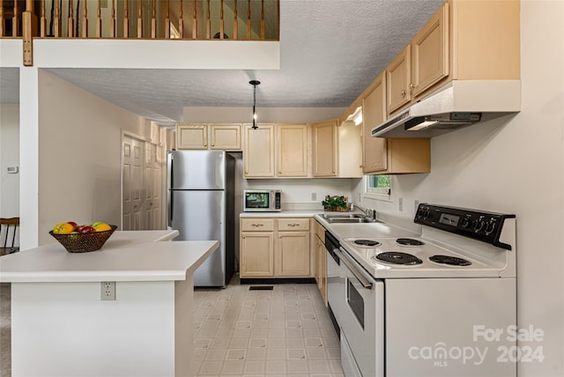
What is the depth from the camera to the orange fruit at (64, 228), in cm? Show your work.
Edge pixels: (52, 230), (74, 227)
Physical span across the line of sight: about 11.9 cm
Span in pixels = sqrt((74 - 52)^2 + (230 - 227)^2) = 22 px
Focal length: about 290 px
Depth = focal length * physical span / span in pixels = 290 * 11.9 / 22 = 156.9 cm
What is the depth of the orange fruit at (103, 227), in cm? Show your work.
Edge pixels: (92, 227), (111, 226)
Physical span across the line of sight: about 10.3 cm
Span in pixels = sqrt((111 - 92)^2 + (227 - 226)^2) = 19 px
Depth = focal length * physical span / span in pixels = 290 * 10.3 / 19 = 157.2 cm
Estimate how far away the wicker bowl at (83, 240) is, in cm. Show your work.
Edge pixels: (49, 233), (117, 227)
Physical span across the line of sight: about 36.4 cm
Span in pixels = sqrt((117 - 49)^2 + (233 - 227)^2) = 68 px
Depth = focal length * physical span / span in pixels = 290 * 36.4 / 68 = 155.2 cm
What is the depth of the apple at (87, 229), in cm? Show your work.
Edge pixels: (77, 229), (94, 229)
Physical span across the line of sight: about 9.1 cm
Span in pixels = 94 - 77 = 17 px
Depth = focal length * physical span / span in pixels = 290 * 9.1 / 17 = 155.2 cm
